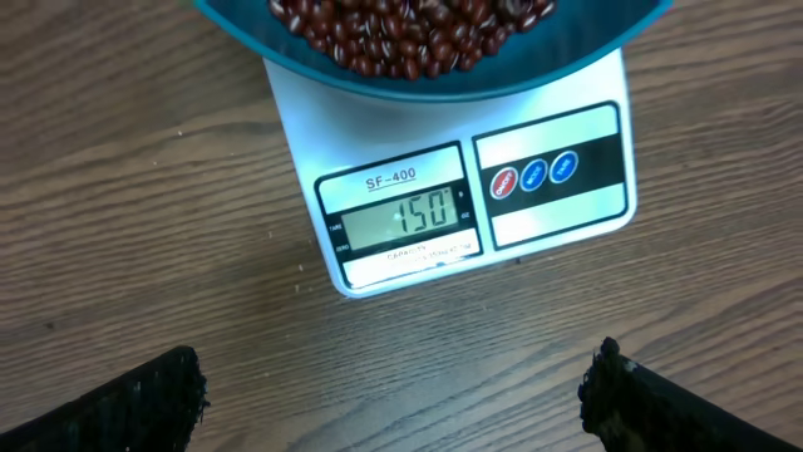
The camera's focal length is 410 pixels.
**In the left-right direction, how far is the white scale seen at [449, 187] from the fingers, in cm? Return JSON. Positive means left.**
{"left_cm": -2.2}

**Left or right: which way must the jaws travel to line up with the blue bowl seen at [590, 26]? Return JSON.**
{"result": "right"}

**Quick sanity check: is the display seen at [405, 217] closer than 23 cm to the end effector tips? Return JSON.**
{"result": true}

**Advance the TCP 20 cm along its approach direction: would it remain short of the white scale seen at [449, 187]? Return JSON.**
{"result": false}

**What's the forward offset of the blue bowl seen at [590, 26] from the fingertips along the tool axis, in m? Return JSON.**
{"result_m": 0.062}

